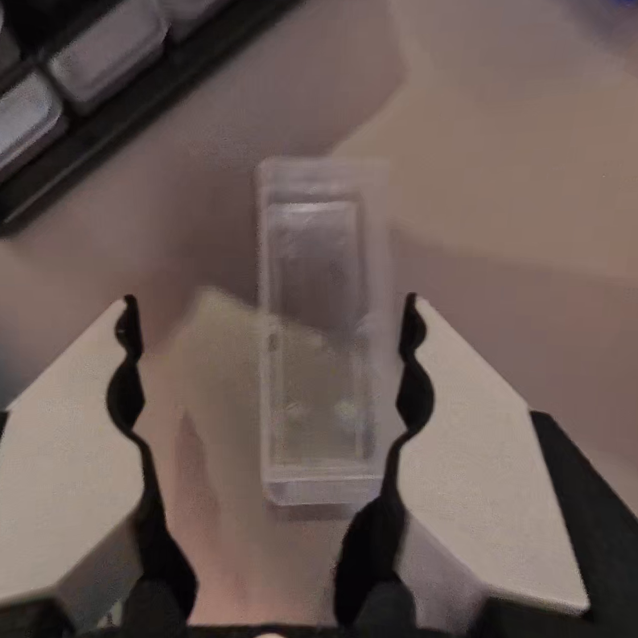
From where the camera stands, is the spot at pixel (112,510) or the spot at pixel (174,347) closer?
A) the spot at pixel (112,510)
B) the spot at pixel (174,347)
A
In this picture, how far from the camera is the spot at pixel (134,171)?
A) 0.24 m
B) 0.38 m
A
how far away is the spot at pixel (27,298) from the camera in this shot
A) 0.10 m
B) 0.22 m
B
What's the z-distance of the spot at pixel (550,241) from the camera?
A) 0.12 m
B) 0.26 m
B
Quick sanity check: the spot at pixel (304,390) more than 0.1 m out from the camera?
A) No
B) Yes
B
How far apart are the spot at pixel (550,241) and the spot at pixel (276,595) in real space, point to point?
A) 0.23 m
B) 0.11 m
C) 0.03 m
D) 0.06 m
A
is the camera less than 0.1 m away from the spot at pixel (276,595)
A) No
B) Yes
A
